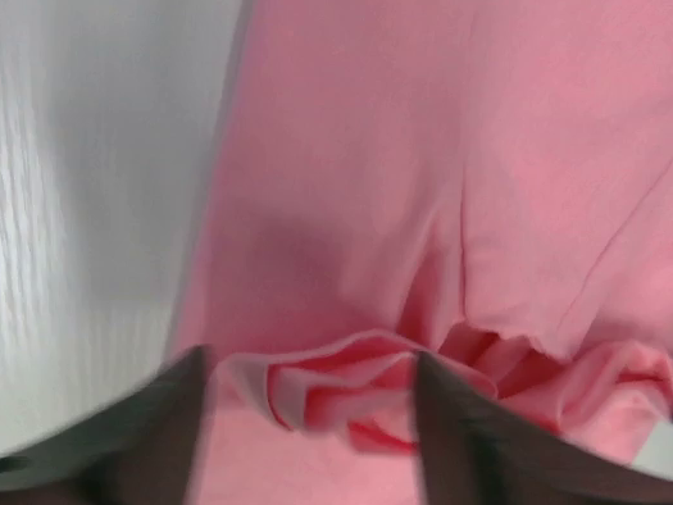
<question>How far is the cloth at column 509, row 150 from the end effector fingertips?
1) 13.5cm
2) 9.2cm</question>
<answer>2</answer>
